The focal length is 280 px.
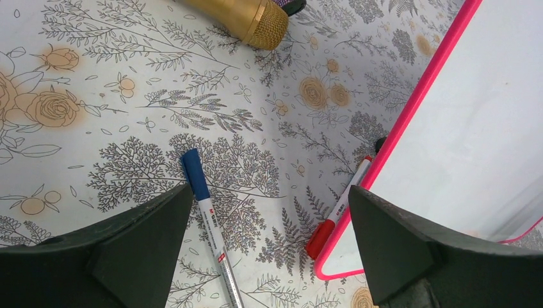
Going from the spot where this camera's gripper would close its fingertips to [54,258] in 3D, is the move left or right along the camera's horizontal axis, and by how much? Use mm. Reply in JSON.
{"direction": "left", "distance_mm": 43}

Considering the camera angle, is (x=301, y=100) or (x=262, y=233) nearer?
(x=262, y=233)

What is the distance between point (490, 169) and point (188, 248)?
0.276 meters

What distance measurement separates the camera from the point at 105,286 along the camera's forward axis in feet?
0.241

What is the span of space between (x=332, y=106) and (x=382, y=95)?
103 millimetres

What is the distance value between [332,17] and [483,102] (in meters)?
0.243

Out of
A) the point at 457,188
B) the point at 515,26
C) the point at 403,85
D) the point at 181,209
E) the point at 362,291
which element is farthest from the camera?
the point at 403,85

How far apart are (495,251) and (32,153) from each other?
0.792ft

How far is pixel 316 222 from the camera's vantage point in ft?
0.915

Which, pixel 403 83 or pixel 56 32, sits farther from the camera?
pixel 403 83

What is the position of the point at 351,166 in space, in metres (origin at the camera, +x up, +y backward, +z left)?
(-0.011, -0.321, -0.091)

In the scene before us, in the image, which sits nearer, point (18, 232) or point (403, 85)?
point (18, 232)

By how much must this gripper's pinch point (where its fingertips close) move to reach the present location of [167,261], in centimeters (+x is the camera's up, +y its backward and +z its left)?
(-2.6, 3.3, 4.3)

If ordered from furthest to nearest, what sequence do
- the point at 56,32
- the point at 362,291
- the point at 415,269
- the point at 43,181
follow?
the point at 362,291
the point at 56,32
the point at 43,181
the point at 415,269

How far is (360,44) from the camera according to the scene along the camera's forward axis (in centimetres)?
38.3

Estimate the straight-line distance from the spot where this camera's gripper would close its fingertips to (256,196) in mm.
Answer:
106

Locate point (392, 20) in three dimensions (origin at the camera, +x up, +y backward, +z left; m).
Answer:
(0.221, -0.441, -0.194)

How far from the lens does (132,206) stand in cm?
20.2

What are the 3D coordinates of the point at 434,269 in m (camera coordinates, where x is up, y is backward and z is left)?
(-0.029, -0.070, -0.041)

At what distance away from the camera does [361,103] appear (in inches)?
14.01

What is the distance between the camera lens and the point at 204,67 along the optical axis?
255 millimetres

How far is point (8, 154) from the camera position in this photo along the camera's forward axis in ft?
0.570

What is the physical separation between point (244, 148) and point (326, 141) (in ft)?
0.335

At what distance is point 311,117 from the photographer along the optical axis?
0.308m

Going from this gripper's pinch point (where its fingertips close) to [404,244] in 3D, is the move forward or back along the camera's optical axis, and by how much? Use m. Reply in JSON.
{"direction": "back", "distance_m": 0.063}

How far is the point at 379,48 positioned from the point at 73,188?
0.408m

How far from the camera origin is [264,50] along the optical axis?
0.295 metres
